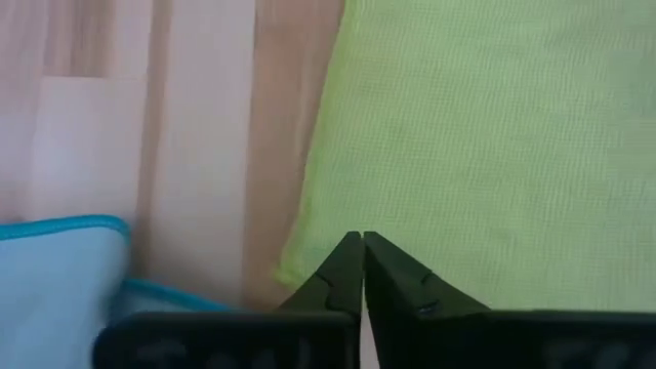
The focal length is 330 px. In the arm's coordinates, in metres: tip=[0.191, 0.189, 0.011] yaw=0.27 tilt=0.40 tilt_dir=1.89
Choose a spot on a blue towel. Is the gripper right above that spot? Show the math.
Blue towel: at (67, 292)
Where the gripper would land: (356, 234)
Error right in the image ≈ -0.105 m
Error up in the image ≈ -0.020 m
Image right, in the arm's axes = (cos(yaw), sin(yaw)) = (cos(0.27), sin(0.27)) = (0.964, 0.267)
Image up, in the arm's axes = (-sin(yaw), cos(yaw)) = (-0.267, 0.964)
Move = error right × image right + error up × image up = -0.105 × (0.964, 0.267) + (-0.020) × (-0.267, 0.964) = (-0.096, -0.047) m
New position = tip + move = (0.191, 0.189) + (-0.096, -0.047) = (0.095, 0.142) m
Length of the move = √((-0.096)² + (-0.047)²) = 0.107 m
Lined up (within 0.02 m)? 0.107 ≥ 0.02, so no
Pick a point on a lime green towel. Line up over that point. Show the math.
Lime green towel: at (484, 150)
Where the gripper would land: (356, 234)
Error right in the image ≈ 0.054 m
Error up in the image ≈ 0.035 m
Image right, in the arm's axes = (cos(yaw), sin(yaw)) = (cos(0.27), sin(0.27)) = (0.964, 0.267)
Image up, in the arm's axes = (-sin(yaw), cos(yaw)) = (-0.267, 0.964)
Move = error right × image right + error up × image up = 0.054 × (0.964, 0.267) + 0.035 × (-0.267, 0.964) = (0.043, 0.048) m
New position = tip + move = (0.191, 0.189) + (0.043, 0.048) = (0.234, 0.237) m
Length of the move = √(0.043² + 0.048²) = 0.064 m
Lined up before moving (within 0.02 m)? 0.064 ≥ 0.02, so no
